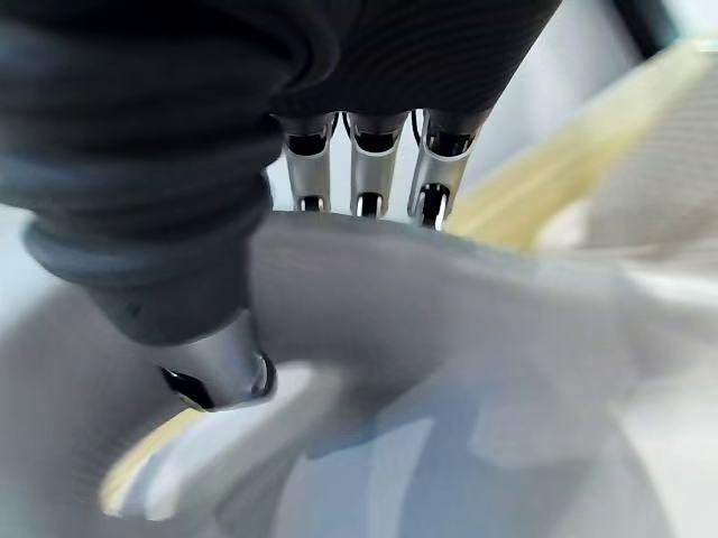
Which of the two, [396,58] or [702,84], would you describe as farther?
[702,84]

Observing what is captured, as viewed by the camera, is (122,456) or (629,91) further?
(629,91)

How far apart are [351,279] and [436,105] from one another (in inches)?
2.09

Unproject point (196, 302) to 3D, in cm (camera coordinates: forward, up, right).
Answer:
(7.4, -0.3, -3.0)

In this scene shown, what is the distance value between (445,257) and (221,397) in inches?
3.10

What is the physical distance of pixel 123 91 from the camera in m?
0.042

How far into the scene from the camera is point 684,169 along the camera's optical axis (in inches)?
6.00

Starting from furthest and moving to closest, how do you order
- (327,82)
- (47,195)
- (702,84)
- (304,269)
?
(702,84) > (304,269) > (327,82) > (47,195)

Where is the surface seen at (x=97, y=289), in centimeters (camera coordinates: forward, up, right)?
(6.2, -0.1, -4.2)

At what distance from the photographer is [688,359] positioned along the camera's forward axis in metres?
0.140

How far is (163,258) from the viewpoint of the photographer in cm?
6.1

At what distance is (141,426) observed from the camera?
0.115 metres

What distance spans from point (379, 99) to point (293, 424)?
0.370ft

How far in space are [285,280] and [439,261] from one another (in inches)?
1.95

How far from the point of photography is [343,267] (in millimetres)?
109

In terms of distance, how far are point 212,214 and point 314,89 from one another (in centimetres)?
3.3

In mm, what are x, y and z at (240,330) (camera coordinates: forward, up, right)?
(89, -11, -26)

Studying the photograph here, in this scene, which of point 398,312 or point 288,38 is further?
point 398,312

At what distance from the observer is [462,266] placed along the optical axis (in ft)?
0.385

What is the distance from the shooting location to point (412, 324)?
124 millimetres

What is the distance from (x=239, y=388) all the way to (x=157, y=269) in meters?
0.046

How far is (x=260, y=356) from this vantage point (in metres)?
0.107

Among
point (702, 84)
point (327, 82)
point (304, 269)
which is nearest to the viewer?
point (327, 82)
